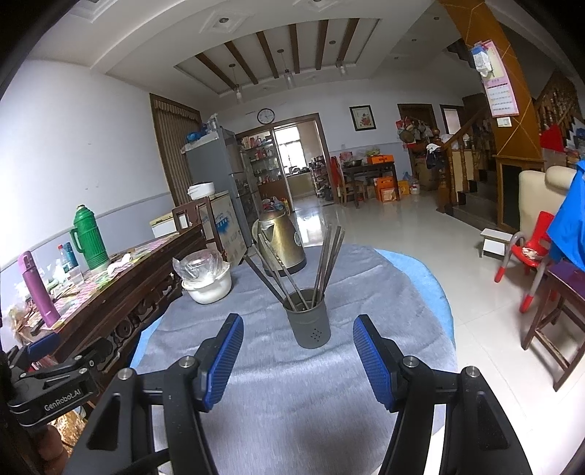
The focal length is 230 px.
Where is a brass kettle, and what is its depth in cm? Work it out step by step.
Position in the image: (275, 225)
Opposite edges: (262, 213), (295, 272)
Size in pixels = √((295 − 262)² + (272 − 213)²) = 68 px
True size ≈ 22.1 cm
Depth = focal length × true size ÷ size in pixels = 230 × 22.1 ÷ 68 = 74.8 cm
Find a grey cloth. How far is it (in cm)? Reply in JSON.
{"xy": [295, 409], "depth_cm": 29.4}
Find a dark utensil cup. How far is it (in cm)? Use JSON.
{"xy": [309, 325], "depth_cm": 39.3}
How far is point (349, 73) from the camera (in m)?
3.199
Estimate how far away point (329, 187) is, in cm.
475.5
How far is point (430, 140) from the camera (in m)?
3.907
